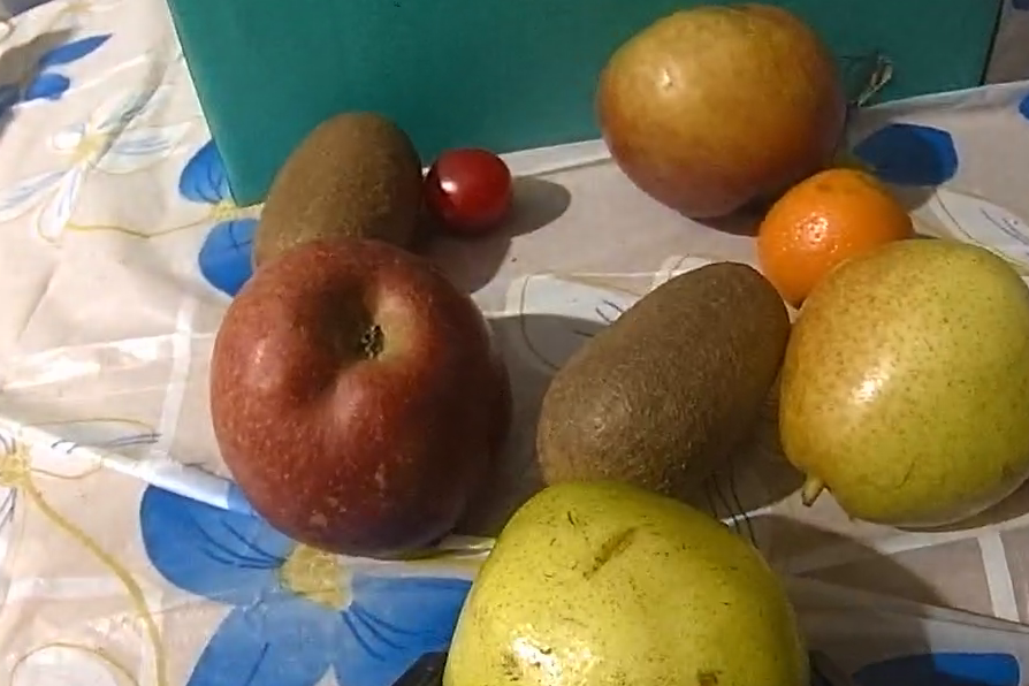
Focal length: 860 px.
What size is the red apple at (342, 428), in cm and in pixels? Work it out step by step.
Real size ≈ 6.3 cm
Endpoints: (296, 540), (415, 256)
Size in pixels = √((415 − 296)² + (540 − 256)²) = 308 px
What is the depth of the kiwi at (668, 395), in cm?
18.1
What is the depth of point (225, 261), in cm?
25.0
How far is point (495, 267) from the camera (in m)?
0.244
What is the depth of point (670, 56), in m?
0.208
